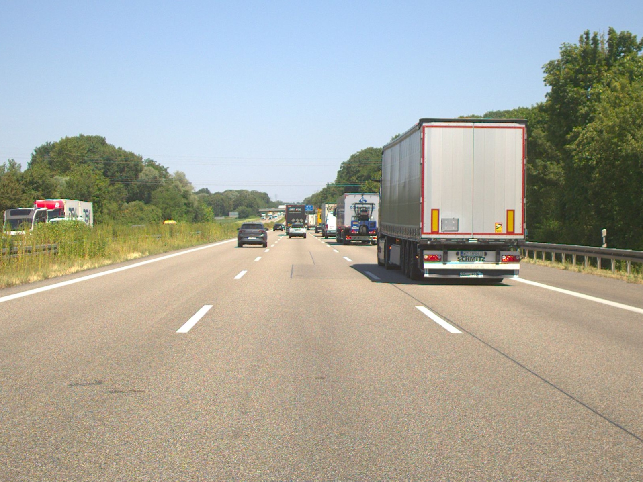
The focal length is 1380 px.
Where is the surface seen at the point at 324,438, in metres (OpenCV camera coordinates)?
(0.02, 1.40, 9.78)

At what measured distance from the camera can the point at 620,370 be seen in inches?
566

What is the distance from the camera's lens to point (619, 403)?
460 inches

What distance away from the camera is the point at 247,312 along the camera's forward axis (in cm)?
2241

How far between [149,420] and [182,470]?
2.19 m

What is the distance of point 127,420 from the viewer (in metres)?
10.5

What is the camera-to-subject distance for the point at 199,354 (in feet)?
51.6

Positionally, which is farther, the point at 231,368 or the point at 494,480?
the point at 231,368

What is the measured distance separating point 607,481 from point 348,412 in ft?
10.7

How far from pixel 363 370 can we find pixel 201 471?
19.4ft

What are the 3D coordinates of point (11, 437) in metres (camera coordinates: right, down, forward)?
(-2.15, 1.36, 9.57)

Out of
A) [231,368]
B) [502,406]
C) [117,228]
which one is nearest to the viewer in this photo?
[502,406]

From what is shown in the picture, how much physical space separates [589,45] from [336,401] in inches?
2144

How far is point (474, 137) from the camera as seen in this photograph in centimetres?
3200

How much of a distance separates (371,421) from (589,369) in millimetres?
4702

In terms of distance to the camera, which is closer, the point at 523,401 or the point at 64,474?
the point at 64,474

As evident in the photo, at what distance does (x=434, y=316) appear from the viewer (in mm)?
21898

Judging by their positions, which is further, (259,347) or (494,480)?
(259,347)

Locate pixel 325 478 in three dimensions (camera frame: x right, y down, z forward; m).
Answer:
(0.03, 1.39, 8.15)

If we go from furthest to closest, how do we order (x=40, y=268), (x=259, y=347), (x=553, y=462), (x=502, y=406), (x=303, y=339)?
(x=40, y=268)
(x=303, y=339)
(x=259, y=347)
(x=502, y=406)
(x=553, y=462)

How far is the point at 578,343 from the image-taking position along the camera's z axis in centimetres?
1758

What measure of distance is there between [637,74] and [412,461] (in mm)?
51402

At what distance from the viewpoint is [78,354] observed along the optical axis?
51.0ft
